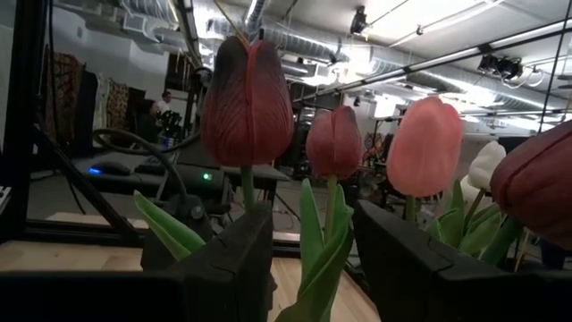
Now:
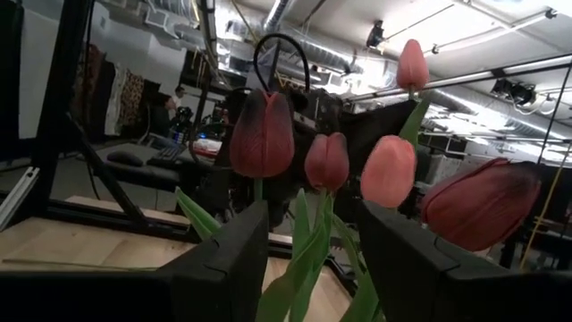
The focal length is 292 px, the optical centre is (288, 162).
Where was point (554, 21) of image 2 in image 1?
out of view
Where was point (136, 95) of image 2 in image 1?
[121, 104]
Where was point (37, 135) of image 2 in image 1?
[4, 149]
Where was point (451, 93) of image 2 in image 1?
[439, 73]
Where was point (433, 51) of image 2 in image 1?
[418, 32]
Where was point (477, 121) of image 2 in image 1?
[466, 99]
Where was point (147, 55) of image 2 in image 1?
[129, 62]
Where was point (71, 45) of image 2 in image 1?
[31, 48]
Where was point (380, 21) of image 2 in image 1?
[362, 7]
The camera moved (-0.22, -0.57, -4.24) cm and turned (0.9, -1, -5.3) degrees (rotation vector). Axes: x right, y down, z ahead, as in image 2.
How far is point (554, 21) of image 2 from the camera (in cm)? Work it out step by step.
Same point in image 1: out of view, so can't triangulate
Estimated depth ≈ 307.4 cm
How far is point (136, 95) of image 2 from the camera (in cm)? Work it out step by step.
Same point in image 1: (121, 104)
Lens distortion: small
With the camera's turn undone = (121, 104) rotated by (-0.9, 1, 5.3) degrees = (134, 95)
Parallax in x = 134 - 136 = -2 px, too small to triangulate
Estimated depth ≈ 500.0 cm
